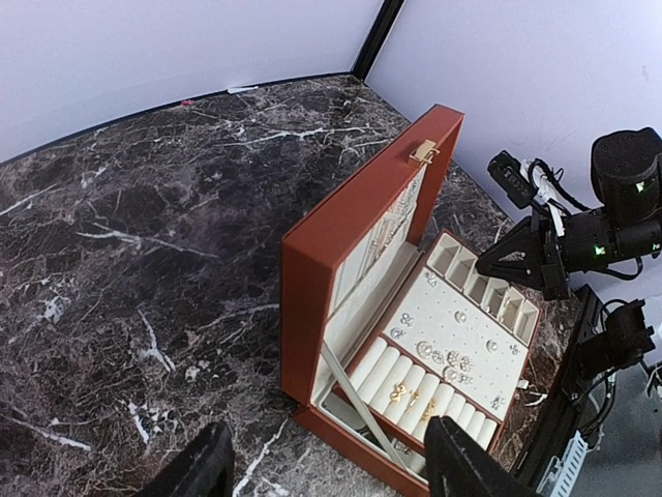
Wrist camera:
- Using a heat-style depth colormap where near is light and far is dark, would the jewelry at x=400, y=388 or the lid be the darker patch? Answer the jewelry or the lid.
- The jewelry
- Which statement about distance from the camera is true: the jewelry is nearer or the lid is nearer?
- The lid is nearer
